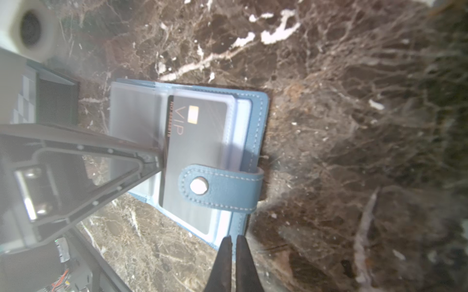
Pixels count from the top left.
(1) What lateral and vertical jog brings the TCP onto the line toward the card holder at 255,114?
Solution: Right: 1.5 cm, up: 6.3 cm.
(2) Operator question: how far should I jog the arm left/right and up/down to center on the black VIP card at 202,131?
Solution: Left: 1.9 cm, up: 4.9 cm.
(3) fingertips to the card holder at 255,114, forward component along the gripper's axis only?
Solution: 3.2 cm.
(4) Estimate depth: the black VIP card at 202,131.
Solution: 11.1 cm.
